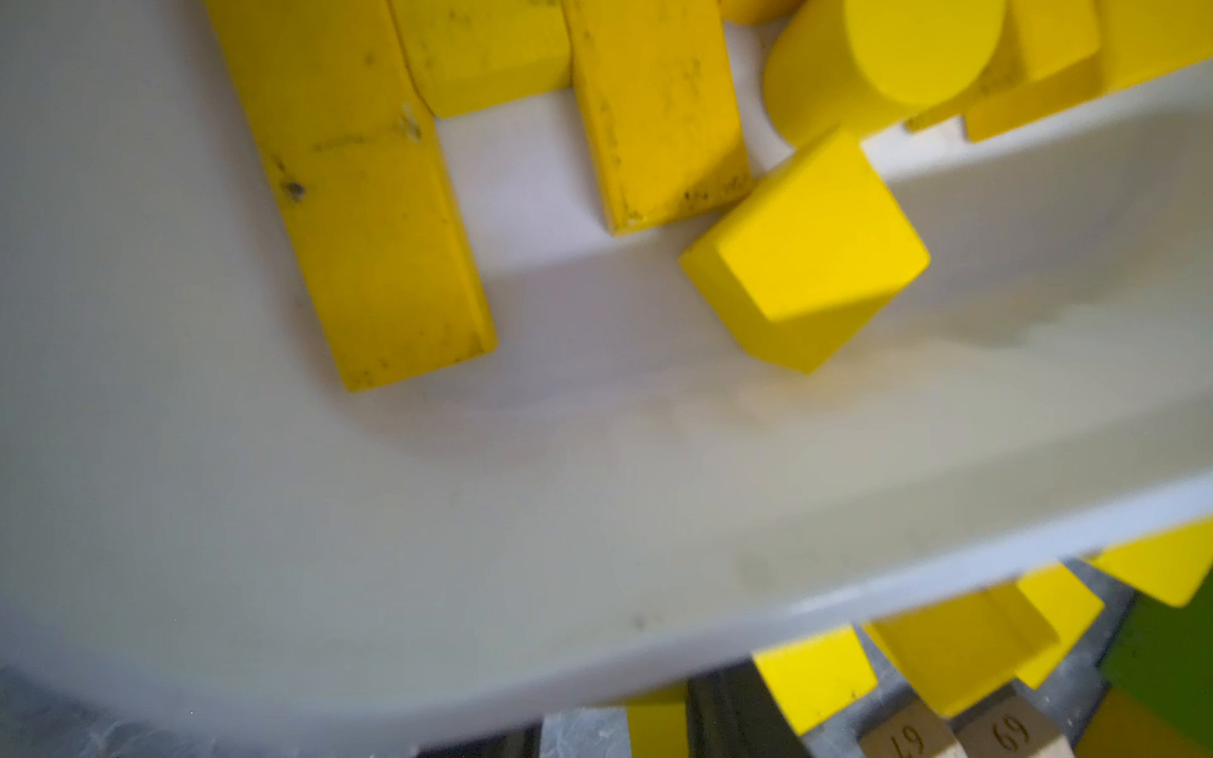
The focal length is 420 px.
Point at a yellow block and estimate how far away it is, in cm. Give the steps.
Location: (486, 51)
Edge pixels: (407, 58), (570, 58)
Size in the image = 570 - 407 = 163 px
Physical size ≈ 2.9 cm
Distance from the camera = focal length * physical size / size in the image = 420 * 2.9 / 163 = 7.5 cm
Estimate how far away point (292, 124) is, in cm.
7.4
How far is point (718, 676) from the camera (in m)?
0.066
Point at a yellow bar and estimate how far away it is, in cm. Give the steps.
Location: (651, 59)
Edge pixels: (583, 119), (733, 90)
Size in the image = sqrt((733 - 583)^2 + (119 - 90)^2) = 153 px
Physical size ≈ 2.9 cm
Distance from the camera = focal length * physical size / size in the image = 420 * 2.9 / 153 = 8.0 cm
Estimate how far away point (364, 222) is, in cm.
7.8
